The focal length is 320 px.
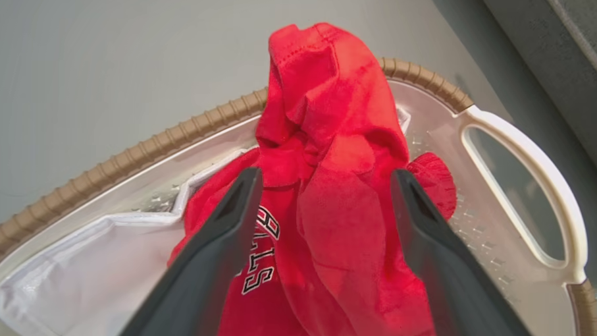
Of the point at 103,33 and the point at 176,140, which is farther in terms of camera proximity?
the point at 103,33

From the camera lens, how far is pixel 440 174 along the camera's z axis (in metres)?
0.184

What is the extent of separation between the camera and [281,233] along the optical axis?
0.162 metres

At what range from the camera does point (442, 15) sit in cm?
38.0

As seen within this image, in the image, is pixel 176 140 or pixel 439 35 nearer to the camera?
pixel 176 140

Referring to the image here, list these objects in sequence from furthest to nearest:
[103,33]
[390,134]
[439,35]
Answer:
[439,35] → [103,33] → [390,134]

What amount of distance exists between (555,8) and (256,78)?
0.285m

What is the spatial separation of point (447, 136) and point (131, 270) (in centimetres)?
21.2

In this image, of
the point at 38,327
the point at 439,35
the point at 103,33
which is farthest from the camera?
the point at 439,35

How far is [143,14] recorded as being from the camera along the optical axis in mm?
325

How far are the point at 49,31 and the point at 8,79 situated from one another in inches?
2.29

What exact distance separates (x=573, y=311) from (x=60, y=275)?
0.278m

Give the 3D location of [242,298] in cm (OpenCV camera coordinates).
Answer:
(-3.0, 7.1, 17.7)

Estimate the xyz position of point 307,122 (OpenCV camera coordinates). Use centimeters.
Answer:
(0.5, -2.1, 14.6)

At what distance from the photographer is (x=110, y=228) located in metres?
0.175

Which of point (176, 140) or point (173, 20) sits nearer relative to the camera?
point (176, 140)

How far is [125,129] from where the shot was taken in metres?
0.300

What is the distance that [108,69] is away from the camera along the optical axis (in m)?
0.309

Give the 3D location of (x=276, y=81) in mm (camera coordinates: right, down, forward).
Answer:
(-10, -42, 152)

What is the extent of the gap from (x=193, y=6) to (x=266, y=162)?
254 millimetres

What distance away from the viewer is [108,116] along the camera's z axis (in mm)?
301

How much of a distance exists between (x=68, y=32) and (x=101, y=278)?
0.843ft

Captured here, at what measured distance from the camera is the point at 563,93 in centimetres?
30.1
